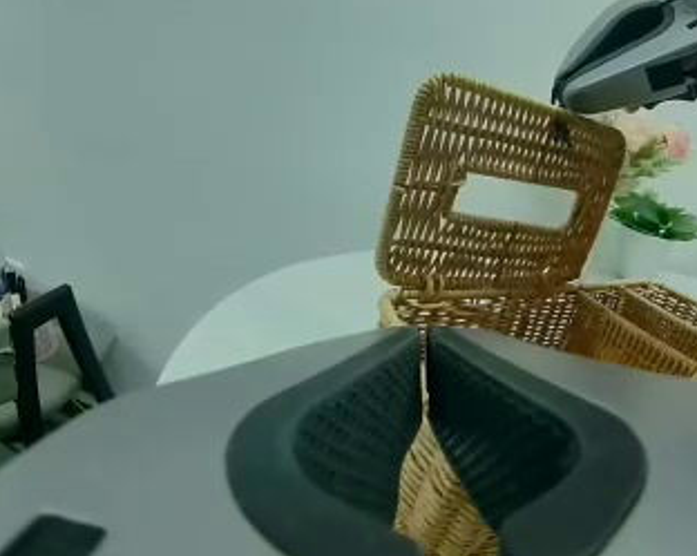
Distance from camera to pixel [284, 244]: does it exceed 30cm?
yes
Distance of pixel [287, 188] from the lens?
59.5cm
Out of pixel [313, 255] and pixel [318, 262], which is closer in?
pixel [318, 262]
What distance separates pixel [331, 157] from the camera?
56.5cm
